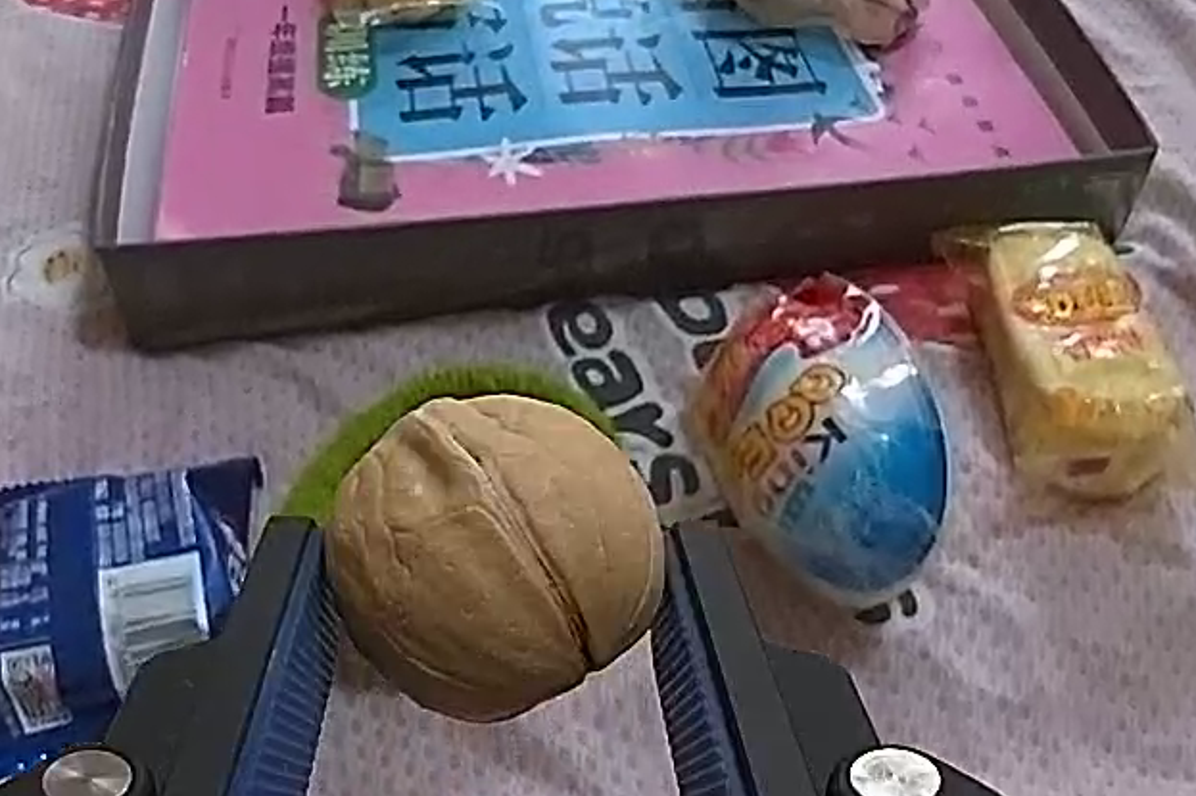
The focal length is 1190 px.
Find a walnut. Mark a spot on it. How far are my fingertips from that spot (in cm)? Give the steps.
Where the fingertips would meet: at (501, 555), depth: about 13.1 cm
Walnut: at (496, 555), depth: about 10.3 cm
Ahead = object depth - fingertip depth = 10.3 - 13.1 = -2.8 cm
Right of the fingertips: about 0.0 cm
Down from the fingertips: about -0.7 cm
Straight-line distance = sqrt(ahead^2 + right^2 + down^2) = sqrt((-2.8)^2 + 0.0^2 + (-0.7)^2) = 2.9 cm
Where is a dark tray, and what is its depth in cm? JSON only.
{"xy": [333, 277], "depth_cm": 30.2}
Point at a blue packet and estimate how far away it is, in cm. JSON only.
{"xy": [102, 593], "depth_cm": 22.3}
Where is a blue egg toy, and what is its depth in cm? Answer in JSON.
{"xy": [841, 440], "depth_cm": 21.9}
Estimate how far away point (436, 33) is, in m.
0.398
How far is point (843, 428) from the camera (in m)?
0.220
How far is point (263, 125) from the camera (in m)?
0.365
